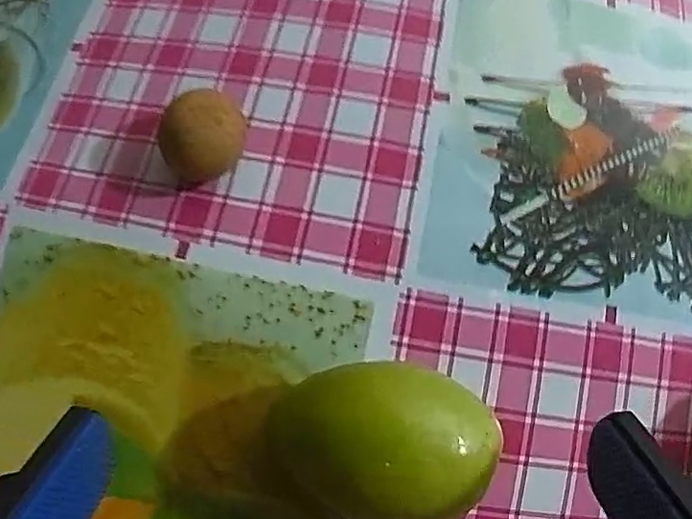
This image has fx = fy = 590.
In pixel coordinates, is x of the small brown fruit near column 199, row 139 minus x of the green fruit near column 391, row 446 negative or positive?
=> negative
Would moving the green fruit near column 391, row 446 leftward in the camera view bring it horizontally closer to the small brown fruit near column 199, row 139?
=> yes
